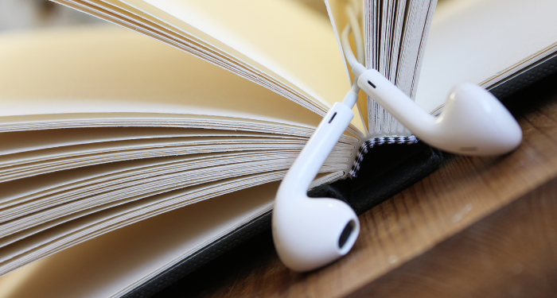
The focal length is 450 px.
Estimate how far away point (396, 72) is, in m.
0.116
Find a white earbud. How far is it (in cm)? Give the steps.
Position in the image: (313, 216)
Opposite edges: (302, 270), (348, 92)
Apparent size = √((348 − 302)² + (270 − 92)²) = 184 px
True size ≈ 3.8 cm
Distance from the camera = focal length × true size ÷ apparent size = 450 × 3.8 ÷ 184 = 9.3 cm
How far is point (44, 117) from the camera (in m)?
0.105
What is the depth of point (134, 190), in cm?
11.5
